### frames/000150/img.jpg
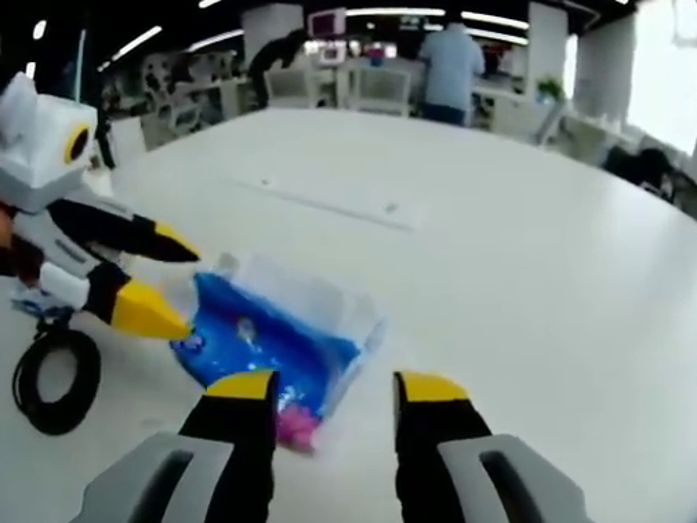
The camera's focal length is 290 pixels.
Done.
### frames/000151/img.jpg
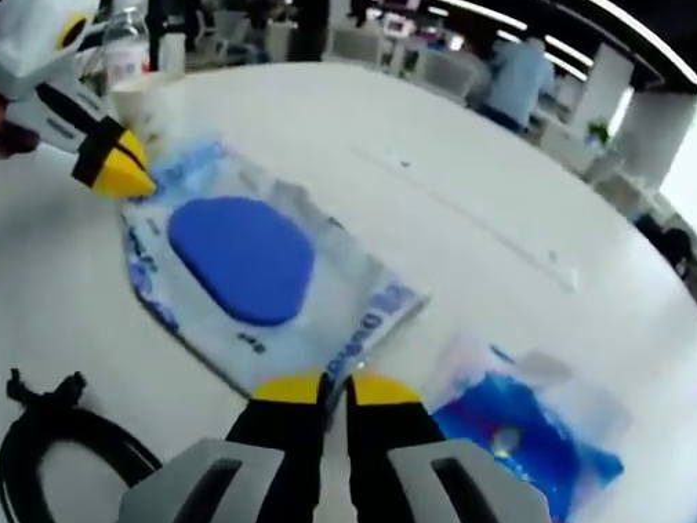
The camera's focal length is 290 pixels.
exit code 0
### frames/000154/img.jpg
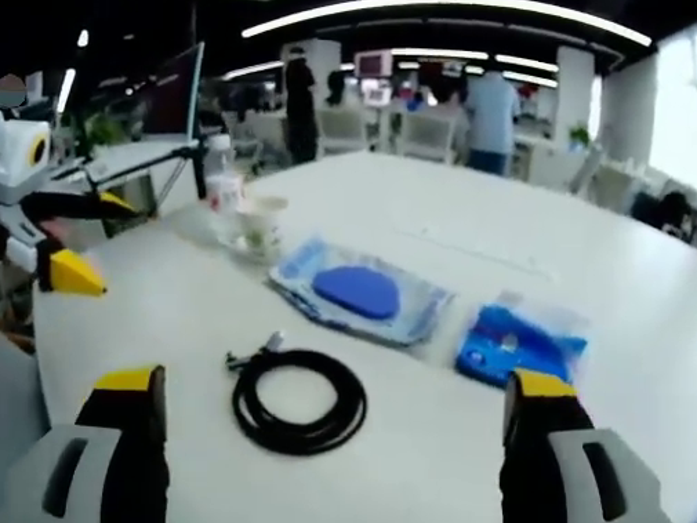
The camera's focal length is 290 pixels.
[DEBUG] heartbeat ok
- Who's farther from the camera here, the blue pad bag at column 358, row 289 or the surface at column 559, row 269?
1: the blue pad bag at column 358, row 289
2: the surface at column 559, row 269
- 2
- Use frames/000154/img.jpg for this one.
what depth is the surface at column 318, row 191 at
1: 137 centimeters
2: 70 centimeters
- 2
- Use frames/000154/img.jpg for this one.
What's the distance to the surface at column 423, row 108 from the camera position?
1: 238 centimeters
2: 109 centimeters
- 1
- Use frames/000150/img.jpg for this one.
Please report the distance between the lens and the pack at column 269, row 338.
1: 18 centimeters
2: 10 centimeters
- 1
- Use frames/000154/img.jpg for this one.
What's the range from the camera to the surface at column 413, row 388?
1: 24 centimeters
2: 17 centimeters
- 1
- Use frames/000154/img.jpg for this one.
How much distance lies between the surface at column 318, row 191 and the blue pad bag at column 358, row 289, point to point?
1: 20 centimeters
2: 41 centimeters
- 2
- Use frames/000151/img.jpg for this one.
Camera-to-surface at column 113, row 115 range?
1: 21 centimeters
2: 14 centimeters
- 1
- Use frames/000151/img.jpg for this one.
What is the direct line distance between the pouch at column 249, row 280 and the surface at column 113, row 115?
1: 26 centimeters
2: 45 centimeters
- 1
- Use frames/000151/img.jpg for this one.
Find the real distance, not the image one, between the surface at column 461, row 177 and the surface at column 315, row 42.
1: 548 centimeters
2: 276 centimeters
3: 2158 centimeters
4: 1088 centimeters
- 2
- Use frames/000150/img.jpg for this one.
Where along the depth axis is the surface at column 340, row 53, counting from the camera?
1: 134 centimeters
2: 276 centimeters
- 2
